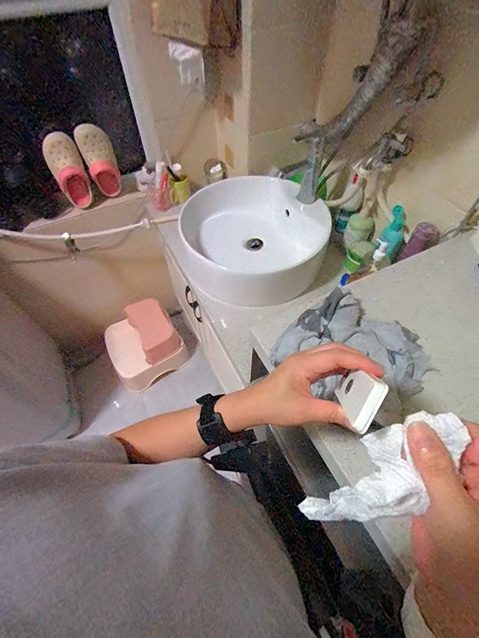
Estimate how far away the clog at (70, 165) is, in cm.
108.8
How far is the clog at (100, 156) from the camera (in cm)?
111.0
